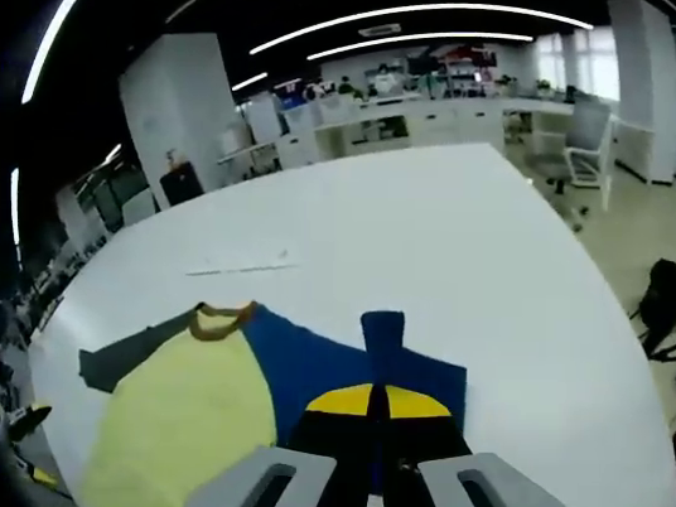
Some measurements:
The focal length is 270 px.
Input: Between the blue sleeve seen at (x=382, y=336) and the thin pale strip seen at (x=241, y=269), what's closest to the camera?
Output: the blue sleeve
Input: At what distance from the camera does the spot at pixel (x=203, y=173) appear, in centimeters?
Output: 257.5cm
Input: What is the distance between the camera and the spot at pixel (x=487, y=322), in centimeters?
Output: 24.2cm
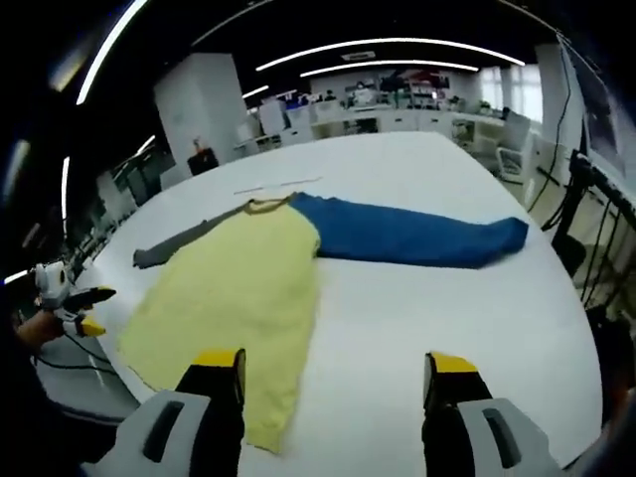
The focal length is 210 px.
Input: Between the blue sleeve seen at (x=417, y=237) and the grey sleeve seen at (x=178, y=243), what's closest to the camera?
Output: the blue sleeve
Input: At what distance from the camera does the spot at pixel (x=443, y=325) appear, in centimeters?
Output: 16.8cm
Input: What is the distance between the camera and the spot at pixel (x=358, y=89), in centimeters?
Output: 432.9cm
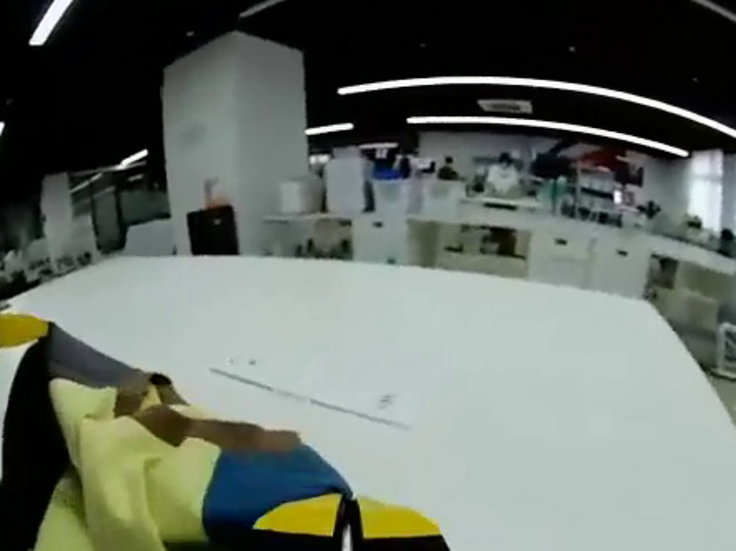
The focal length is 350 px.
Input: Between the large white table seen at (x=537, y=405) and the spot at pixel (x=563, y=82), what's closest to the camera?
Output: the large white table seen at (x=537, y=405)
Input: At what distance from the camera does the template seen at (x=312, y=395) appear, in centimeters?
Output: 38.2cm
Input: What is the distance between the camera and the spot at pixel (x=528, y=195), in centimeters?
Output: 515.0cm
